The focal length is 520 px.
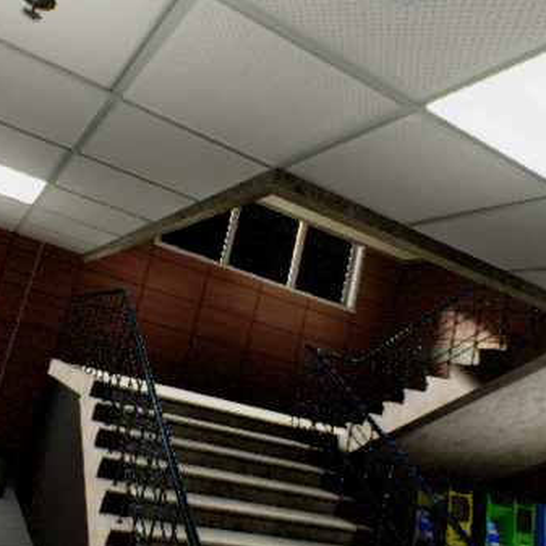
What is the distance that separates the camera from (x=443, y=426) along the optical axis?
6.16m

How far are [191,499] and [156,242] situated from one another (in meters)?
4.38

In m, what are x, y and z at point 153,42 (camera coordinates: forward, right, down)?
(2.08, -0.50, -0.95)

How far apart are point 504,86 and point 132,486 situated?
370cm

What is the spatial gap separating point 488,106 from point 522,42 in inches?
14.4

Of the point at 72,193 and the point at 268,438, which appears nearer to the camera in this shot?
the point at 72,193

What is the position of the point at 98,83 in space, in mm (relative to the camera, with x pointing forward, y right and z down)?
(2435, -870, -935)

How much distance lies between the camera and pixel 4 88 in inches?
104

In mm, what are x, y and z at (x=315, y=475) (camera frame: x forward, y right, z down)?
(5545, 385, 2099)

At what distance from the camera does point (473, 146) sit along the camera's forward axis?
245cm

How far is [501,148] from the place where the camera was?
7.95ft

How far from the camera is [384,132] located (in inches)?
96.3

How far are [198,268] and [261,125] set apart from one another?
228 inches

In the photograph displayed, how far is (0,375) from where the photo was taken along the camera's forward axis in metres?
6.45

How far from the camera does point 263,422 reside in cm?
589

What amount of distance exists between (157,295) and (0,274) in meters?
2.31

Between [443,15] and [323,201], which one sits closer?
[443,15]

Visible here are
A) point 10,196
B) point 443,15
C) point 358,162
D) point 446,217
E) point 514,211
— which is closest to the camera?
point 443,15

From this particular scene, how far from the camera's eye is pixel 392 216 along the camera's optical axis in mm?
3427

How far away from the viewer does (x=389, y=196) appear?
3140 millimetres

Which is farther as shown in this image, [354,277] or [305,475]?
[354,277]

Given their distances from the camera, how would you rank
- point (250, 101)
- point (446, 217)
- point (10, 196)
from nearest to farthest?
point (250, 101) < point (446, 217) < point (10, 196)

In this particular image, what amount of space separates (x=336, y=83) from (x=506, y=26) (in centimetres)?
62
